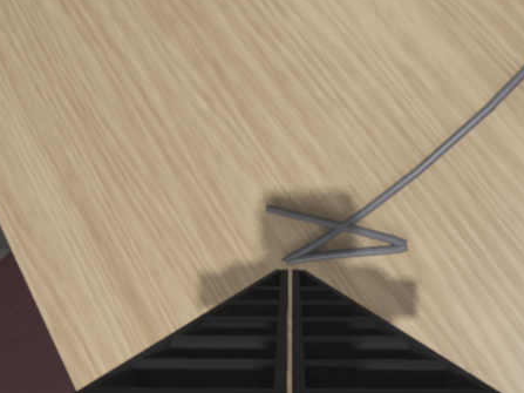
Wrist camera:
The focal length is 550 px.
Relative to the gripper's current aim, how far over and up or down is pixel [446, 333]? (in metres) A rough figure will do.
right by 0.08 m, down by 0.11 m
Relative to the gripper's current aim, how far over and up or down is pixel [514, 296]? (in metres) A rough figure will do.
right by 0.12 m, down by 0.09 m
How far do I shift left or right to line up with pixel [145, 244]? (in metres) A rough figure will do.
left by 0.10 m
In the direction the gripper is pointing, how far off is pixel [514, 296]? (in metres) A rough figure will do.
0.14 m
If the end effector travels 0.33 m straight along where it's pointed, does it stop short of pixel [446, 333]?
no
